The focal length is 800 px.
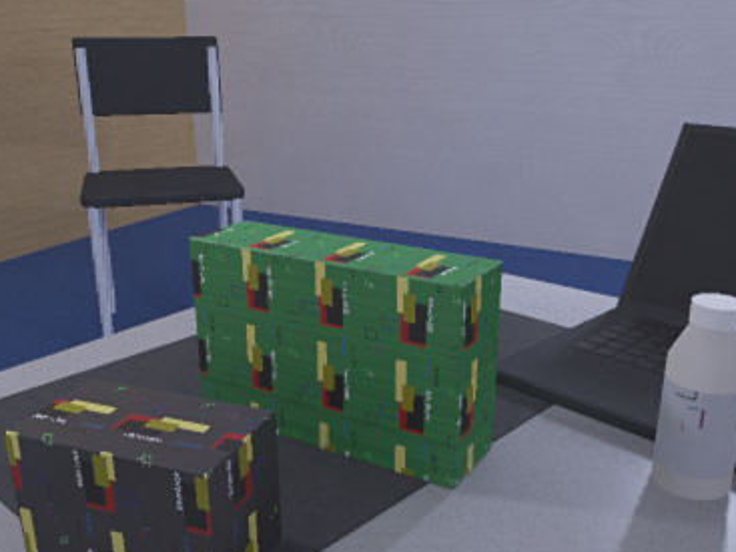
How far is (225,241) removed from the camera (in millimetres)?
557

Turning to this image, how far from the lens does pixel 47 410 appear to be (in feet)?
1.418

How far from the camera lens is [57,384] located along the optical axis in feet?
2.151

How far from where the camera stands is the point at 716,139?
2.579 ft

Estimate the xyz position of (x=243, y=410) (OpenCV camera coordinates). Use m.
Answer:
(-0.067, 0.073, 0.431)

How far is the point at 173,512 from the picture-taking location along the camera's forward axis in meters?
0.384

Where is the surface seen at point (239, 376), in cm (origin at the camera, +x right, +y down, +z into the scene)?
(-9.3, 7.3, 57.7)

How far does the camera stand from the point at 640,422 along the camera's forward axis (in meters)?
0.566

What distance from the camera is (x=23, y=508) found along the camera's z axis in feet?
1.386

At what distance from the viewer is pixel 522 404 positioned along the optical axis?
2.028 feet

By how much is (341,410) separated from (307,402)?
0.092 feet

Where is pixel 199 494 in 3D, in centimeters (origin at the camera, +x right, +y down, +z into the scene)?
(-7.9, 10.3, 37.4)

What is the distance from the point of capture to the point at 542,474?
1.717 feet
